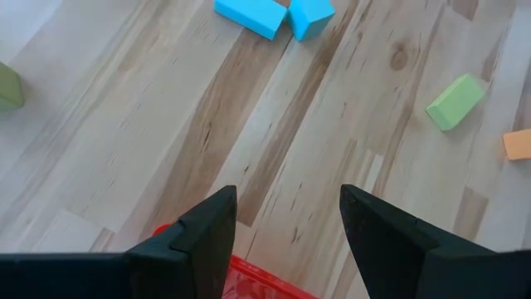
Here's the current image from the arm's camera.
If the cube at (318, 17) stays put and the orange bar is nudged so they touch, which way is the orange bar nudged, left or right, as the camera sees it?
left
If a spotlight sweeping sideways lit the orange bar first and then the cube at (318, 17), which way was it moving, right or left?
left
